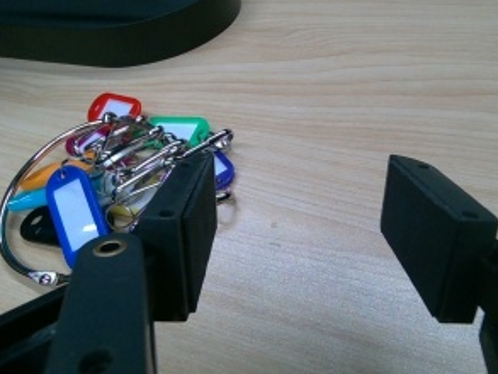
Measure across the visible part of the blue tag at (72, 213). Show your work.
Actual size ≈ 2.1 cm
Edge pixels: (52, 221), (99, 205)
Apparent size = √((99 − 52)² + (221 − 205)²) = 50 px
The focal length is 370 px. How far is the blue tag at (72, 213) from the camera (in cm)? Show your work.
Distance from the camera = focal length × actual size / apparent size = 370 × 2.1 / 50 = 15.5 cm
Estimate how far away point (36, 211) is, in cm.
17.1
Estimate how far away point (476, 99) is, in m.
0.196
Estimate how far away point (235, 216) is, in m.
0.164
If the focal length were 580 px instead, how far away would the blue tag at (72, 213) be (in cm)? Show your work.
Distance from the camera = focal length × actual size / apparent size = 580 × 2.1 / 50 = 24.4 cm
